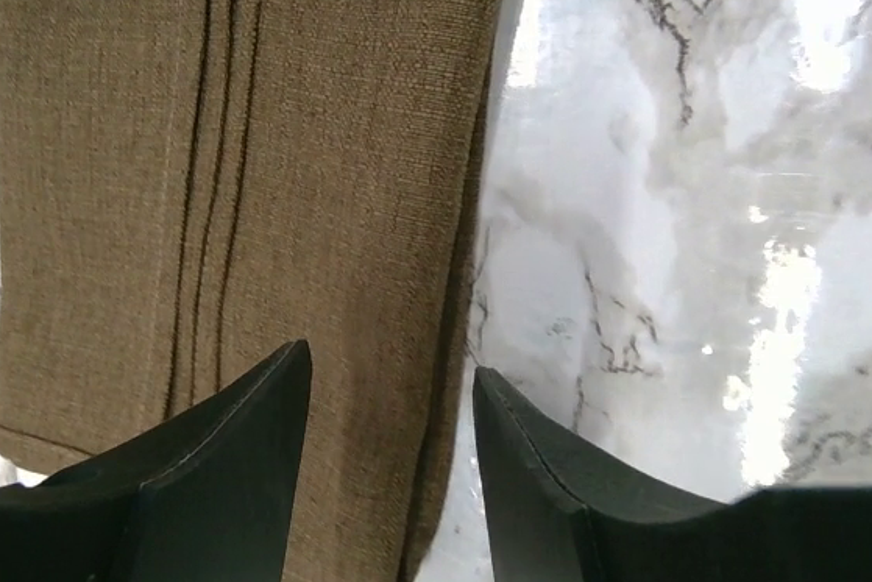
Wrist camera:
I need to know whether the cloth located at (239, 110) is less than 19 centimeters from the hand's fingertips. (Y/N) Y
